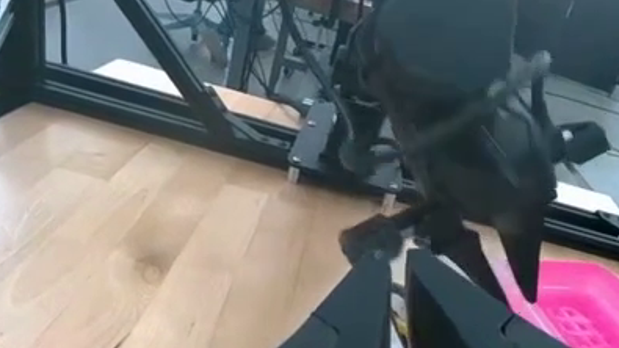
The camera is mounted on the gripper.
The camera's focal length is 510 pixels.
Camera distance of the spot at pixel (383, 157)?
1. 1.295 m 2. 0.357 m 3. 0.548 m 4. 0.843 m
3.
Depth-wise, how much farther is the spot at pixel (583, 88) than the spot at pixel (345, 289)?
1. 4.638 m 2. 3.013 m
1.
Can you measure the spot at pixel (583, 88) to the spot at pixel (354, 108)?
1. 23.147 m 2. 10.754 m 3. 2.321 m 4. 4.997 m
4.
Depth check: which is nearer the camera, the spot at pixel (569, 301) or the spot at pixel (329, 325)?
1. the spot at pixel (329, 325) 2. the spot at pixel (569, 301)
1.
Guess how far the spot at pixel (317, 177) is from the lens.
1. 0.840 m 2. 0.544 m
2.
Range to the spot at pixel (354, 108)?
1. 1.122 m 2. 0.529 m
2.
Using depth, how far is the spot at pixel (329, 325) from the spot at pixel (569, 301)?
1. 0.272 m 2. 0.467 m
2.
